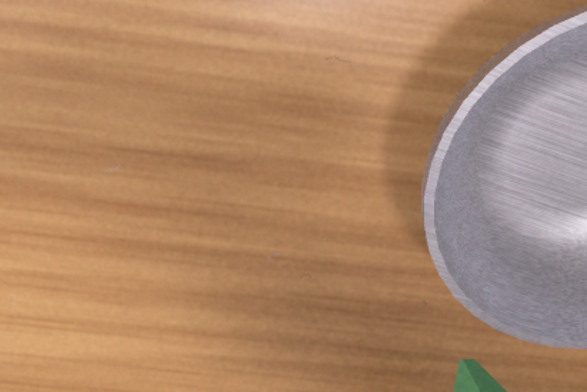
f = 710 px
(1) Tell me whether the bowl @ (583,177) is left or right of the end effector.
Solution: right
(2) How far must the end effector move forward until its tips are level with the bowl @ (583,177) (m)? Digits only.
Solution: 0.113
